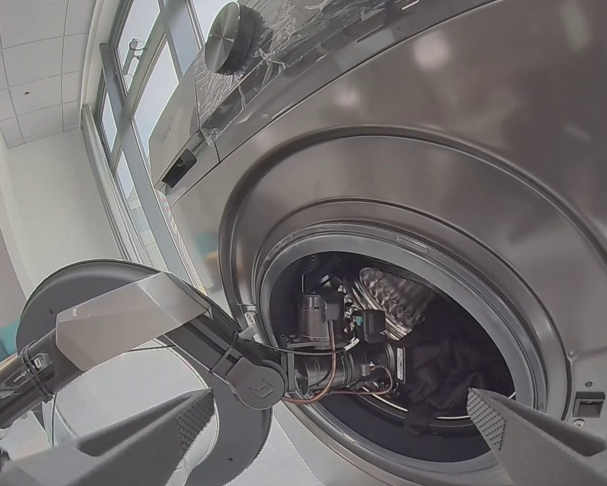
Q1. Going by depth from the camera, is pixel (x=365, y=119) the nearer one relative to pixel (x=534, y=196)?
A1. no

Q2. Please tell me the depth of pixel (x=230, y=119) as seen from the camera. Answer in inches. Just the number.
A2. 8.8

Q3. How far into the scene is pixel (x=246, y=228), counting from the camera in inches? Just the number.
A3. 11.4

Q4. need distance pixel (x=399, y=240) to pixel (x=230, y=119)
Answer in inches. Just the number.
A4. 6.8

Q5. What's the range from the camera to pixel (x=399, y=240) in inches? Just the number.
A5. 6.6

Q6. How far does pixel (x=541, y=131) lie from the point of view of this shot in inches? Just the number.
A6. 3.6

